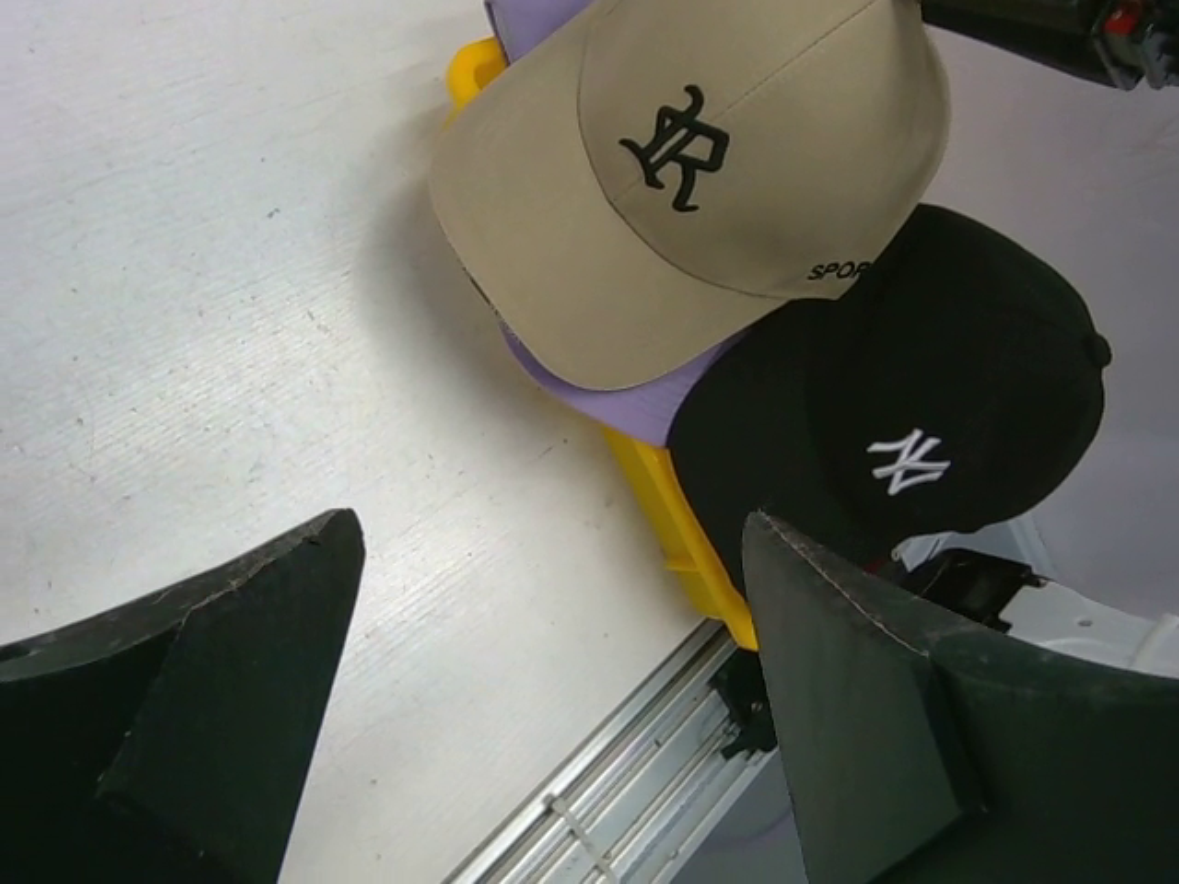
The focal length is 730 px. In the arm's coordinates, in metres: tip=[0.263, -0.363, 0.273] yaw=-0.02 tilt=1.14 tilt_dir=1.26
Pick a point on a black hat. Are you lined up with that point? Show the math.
Black hat: at (923, 404)
Going straight down, the gripper lands at: (301, 552)
Error right in the picture ~ 0.249 m
Error up in the picture ~ 0.072 m
Picture right, in the arm's axes = (cos(yaw), sin(yaw)) = (cos(-0.02), sin(-0.02)) = (1.000, -0.020)
Picture up, in the arm's axes = (-sin(yaw), cos(yaw)) = (0.020, 1.000)
Move = error right * picture right + error up * picture up = 0.249 * (1.000, -0.020) + 0.072 * (0.020, 1.000) = (0.250, 0.067) m
New position = tip + move = (0.263, -0.363) + (0.250, 0.067) = (0.513, -0.296) m
Distance to move = sqrt(0.250**2 + 0.067**2) = 0.259 m
Lined up (within 0.02 m)? 0.259 >= 0.02, so no
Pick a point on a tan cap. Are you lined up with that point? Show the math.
Tan cap: at (686, 166)
Going straight down, the gripper lands at: (301, 552)
Error right in the picture ~ 0.110 m
Error up in the picture ~ 0.158 m
Picture right, in the arm's axes = (cos(yaw), sin(yaw)) = (cos(-0.02), sin(-0.02)) = (1.000, -0.020)
Picture up, in the arm's axes = (-sin(yaw), cos(yaw)) = (0.020, 1.000)
Move = error right * picture right + error up * picture up = 0.110 * (1.000, -0.020) + 0.158 * (0.020, 1.000) = (0.113, 0.156) m
New position = tip + move = (0.263, -0.363) + (0.113, 0.156) = (0.376, -0.207) m
Distance to move = sqrt(0.113**2 + 0.156**2) = 0.193 m
Lined up (within 0.02 m)? 0.193 >= 0.02, so no
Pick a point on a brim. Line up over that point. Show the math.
Brim: at (595, 304)
Going straight down, the gripper lands at: (301, 552)
Error right in the picture ~ 0.103 m
Error up in the picture ~ 0.114 m
Picture right, in the arm's axes = (cos(yaw), sin(yaw)) = (cos(-0.02), sin(-0.02)) = (1.000, -0.020)
Picture up, in the arm's axes = (-sin(yaw), cos(yaw)) = (0.020, 1.000)
Move = error right * picture right + error up * picture up = 0.103 * (1.000, -0.020) + 0.114 * (0.020, 1.000) = (0.105, 0.112) m
New position = tip + move = (0.263, -0.363) + (0.105, 0.112) = (0.368, -0.251) m
Distance to move = sqrt(0.105**2 + 0.112**2) = 0.154 m
Lined up before the move (within 0.02 m)? 0.154 >= 0.02, so no
